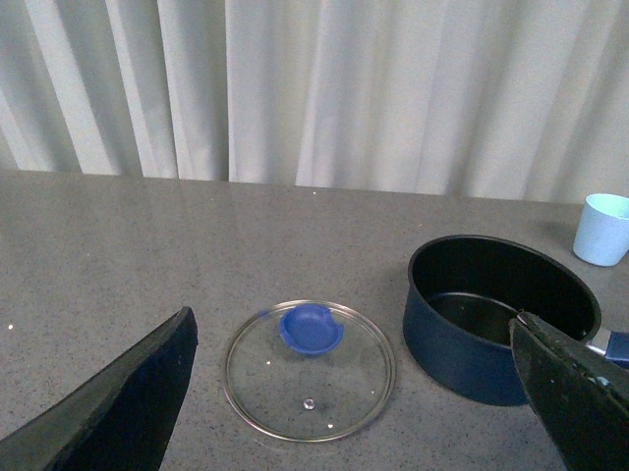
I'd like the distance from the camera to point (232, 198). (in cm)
70.2 centimetres
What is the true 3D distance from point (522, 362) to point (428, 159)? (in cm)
64.2 centimetres
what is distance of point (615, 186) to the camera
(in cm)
70.1 centimetres
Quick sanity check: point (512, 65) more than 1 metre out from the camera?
no
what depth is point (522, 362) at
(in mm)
95 millimetres
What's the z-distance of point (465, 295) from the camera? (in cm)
47.4 centimetres
